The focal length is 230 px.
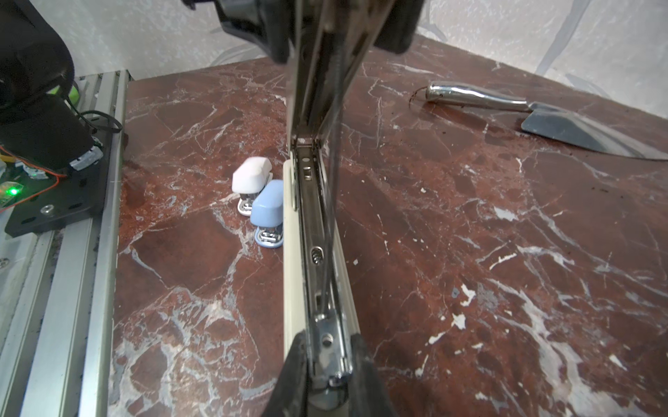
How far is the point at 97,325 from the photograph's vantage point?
0.168m

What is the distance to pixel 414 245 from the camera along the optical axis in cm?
20.9

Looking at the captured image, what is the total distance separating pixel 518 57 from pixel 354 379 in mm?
696

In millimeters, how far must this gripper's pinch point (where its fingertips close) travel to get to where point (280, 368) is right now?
76

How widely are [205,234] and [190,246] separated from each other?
0.61 inches

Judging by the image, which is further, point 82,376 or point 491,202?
point 491,202

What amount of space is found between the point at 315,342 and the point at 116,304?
18.3cm

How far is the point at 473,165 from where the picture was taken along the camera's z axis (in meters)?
0.281

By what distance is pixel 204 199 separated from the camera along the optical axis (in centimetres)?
24.8

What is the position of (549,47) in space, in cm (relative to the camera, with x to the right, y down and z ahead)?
(43.8, -29.9, 46.0)

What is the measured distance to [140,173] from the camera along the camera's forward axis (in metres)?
0.276

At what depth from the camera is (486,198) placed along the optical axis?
0.245 meters

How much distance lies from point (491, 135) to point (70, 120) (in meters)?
0.505

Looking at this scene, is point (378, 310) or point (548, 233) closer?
point (378, 310)

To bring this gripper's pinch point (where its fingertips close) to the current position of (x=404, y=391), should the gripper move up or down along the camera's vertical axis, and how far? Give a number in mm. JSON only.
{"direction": "down", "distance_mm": 52}

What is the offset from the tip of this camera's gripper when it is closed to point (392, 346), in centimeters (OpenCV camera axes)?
(4.6, 3.5, 6.3)

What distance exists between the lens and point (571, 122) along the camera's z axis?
304 mm

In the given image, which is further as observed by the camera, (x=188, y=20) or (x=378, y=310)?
(x=188, y=20)

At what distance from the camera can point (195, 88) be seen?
429 mm

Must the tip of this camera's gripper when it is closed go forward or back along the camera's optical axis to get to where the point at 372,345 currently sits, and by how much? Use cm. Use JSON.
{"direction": "forward", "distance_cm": 6.3}

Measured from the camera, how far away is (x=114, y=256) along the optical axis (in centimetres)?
20.4

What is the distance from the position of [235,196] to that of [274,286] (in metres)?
0.110

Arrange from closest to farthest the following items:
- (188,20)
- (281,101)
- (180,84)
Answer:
(281,101), (180,84), (188,20)

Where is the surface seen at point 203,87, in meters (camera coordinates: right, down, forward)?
(-0.224, -0.212, 0.432)

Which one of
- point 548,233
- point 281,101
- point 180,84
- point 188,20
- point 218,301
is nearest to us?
point 218,301

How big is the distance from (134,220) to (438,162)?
33.4cm

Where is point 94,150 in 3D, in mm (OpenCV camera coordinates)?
(-267, -65, 273)
